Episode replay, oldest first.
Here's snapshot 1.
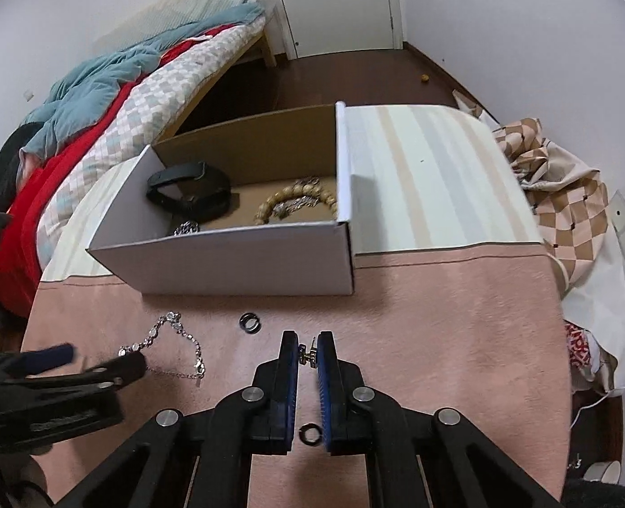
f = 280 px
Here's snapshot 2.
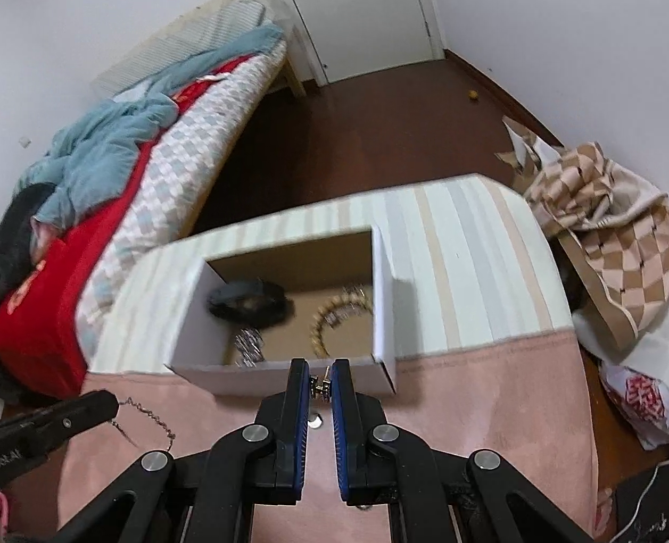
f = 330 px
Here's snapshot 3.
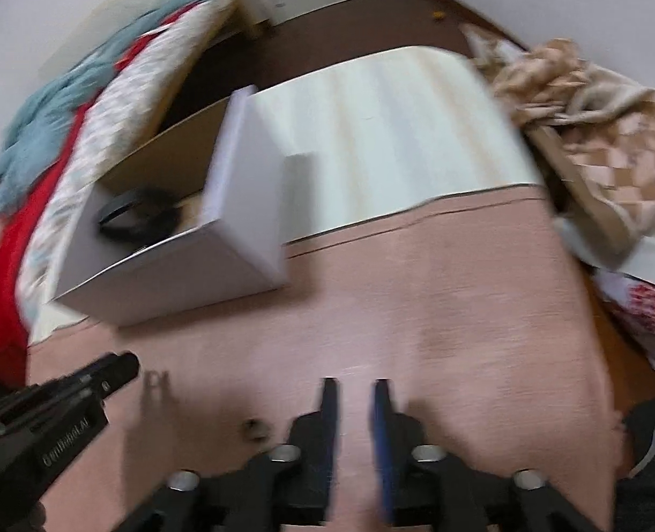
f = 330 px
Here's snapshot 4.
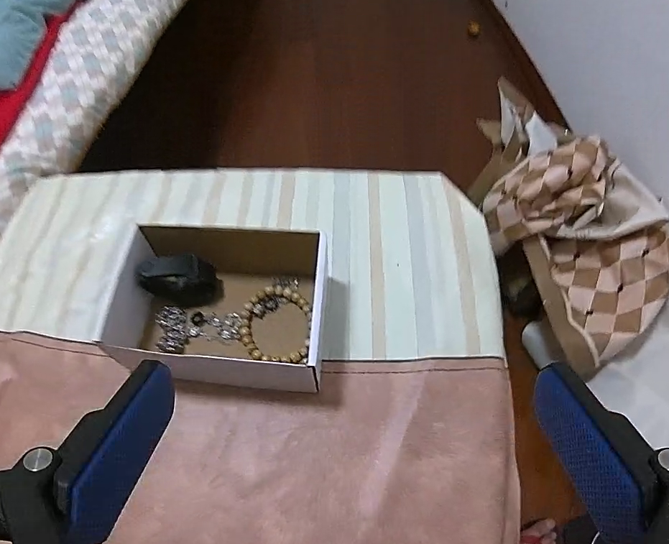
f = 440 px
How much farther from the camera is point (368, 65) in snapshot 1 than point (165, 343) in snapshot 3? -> 127.3 centimetres.
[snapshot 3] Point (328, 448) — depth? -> About 8.1 centimetres.
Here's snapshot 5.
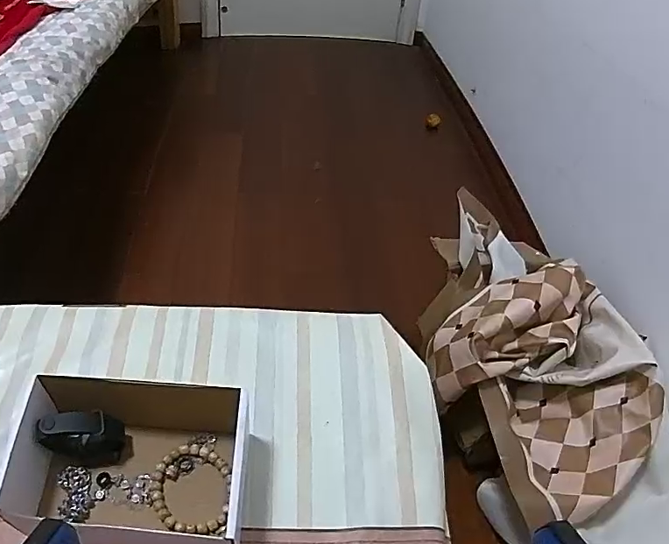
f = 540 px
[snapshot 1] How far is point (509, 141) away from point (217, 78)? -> About 95.9 centimetres.
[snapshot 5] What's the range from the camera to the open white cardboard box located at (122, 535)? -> About 30.4 centimetres.
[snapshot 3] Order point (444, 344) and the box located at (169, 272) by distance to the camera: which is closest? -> Point (444, 344).
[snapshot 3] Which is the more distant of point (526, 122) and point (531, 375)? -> Point (526, 122).
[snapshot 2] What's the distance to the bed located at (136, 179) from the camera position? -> About 63.3 centimetres.
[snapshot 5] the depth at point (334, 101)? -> About 177.8 centimetres.
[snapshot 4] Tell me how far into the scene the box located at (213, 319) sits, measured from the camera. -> About 39.2 centimetres.
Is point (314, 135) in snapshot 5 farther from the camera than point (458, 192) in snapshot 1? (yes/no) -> Yes.
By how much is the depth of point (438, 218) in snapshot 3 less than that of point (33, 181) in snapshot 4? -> 33.7 centimetres.
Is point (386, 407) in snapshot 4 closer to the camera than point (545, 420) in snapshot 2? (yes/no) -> No.
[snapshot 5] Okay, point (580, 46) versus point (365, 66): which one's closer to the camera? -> Point (580, 46).
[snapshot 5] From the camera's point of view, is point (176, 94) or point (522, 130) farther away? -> Point (176, 94).
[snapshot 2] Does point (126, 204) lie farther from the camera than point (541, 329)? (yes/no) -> Yes.
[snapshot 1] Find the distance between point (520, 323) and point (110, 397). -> About 23.3 centimetres.
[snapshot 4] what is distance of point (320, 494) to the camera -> About 31.4 centimetres.
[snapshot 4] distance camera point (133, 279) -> About 36.3 centimetres.
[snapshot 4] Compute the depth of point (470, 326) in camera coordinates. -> About 38.5 centimetres.
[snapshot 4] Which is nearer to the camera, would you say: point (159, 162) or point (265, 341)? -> Point (265, 341).
